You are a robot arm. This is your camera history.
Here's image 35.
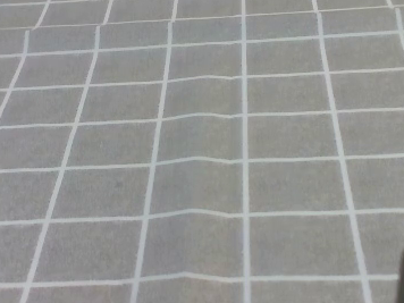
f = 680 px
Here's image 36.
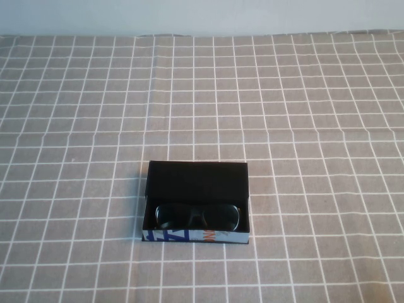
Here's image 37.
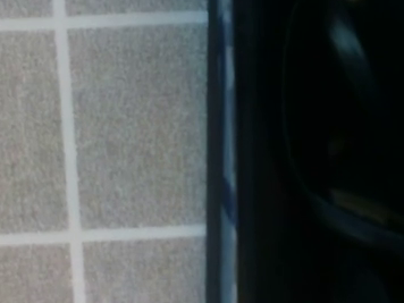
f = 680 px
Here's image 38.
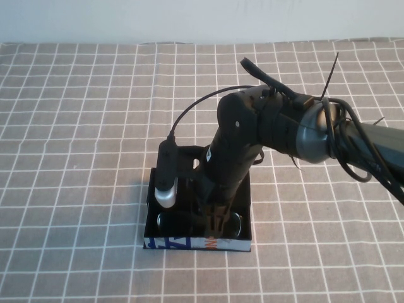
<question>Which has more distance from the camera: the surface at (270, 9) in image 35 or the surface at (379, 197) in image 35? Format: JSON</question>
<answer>{"estimate": "surface at (270, 9) in image 35"}</answer>
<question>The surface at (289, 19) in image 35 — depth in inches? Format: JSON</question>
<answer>{"estimate_in": 18}</answer>
